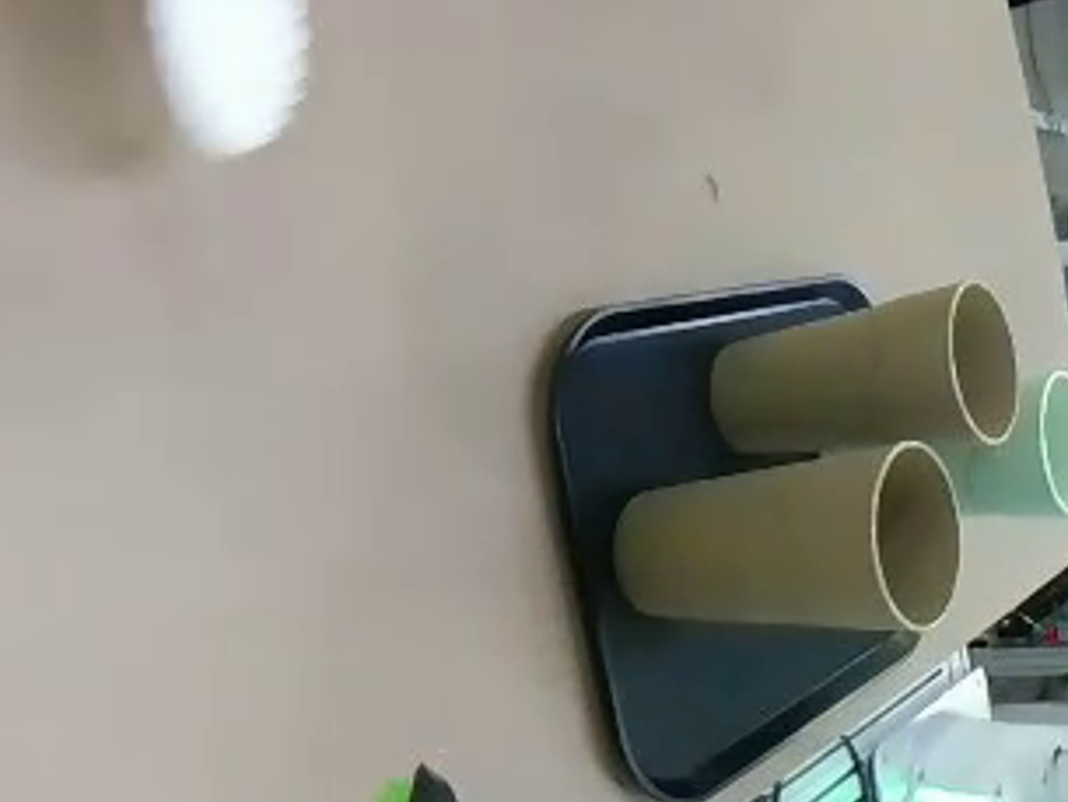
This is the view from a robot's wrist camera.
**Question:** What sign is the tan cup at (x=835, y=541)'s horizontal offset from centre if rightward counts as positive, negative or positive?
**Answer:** positive

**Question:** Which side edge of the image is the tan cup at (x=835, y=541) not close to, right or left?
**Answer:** left

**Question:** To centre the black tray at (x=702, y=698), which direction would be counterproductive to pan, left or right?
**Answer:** left

